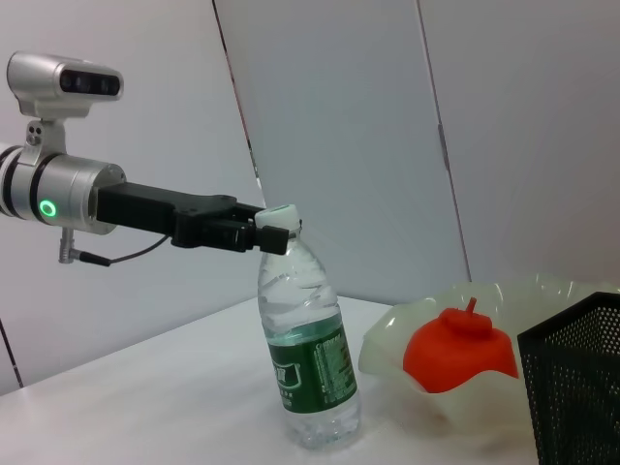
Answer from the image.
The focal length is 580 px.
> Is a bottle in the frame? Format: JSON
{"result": true}
